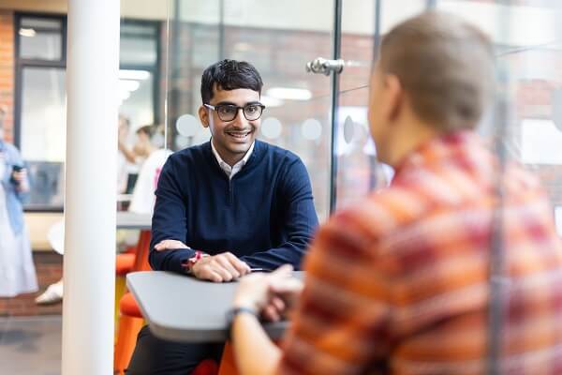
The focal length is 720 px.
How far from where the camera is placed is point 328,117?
3.13m

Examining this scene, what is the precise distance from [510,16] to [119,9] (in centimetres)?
188

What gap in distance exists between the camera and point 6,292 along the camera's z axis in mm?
4797

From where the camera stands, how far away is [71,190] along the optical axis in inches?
97.9

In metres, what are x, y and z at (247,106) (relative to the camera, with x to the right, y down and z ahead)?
(-0.09, -0.23, 2.06)

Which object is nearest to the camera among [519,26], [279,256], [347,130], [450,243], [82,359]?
[450,243]

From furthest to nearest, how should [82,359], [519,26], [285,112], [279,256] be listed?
[285,112], [82,359], [279,256], [519,26]

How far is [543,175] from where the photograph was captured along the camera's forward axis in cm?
155

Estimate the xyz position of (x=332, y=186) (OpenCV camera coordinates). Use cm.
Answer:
(22, -1, 307)

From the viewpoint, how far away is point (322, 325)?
0.87m

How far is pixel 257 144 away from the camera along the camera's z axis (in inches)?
85.1

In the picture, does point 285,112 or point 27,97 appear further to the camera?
point 27,97

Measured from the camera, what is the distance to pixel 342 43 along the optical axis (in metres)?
3.00

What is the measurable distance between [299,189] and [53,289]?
4.12 metres

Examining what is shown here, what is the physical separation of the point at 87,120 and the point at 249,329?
158cm

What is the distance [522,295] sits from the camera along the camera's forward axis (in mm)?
845

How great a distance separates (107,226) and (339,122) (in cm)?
108

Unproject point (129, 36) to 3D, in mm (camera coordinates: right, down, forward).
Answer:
(-1242, -1242, 5926)

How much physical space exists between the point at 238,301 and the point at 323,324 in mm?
295

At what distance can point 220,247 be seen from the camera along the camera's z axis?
79.7 inches

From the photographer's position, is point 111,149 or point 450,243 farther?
point 111,149

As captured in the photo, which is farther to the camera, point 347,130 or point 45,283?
point 45,283

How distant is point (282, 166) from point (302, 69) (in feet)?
5.02
